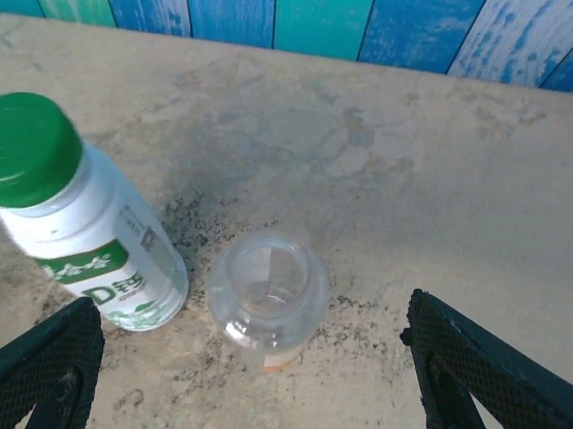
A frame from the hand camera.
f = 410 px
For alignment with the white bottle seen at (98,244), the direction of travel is left.
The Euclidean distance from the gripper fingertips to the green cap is 10 centimeters.
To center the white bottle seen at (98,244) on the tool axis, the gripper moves 7 centimeters left and 3 centimeters down.
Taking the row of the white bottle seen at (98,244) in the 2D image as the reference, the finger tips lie below it.
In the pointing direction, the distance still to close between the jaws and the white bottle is 7 centimeters.
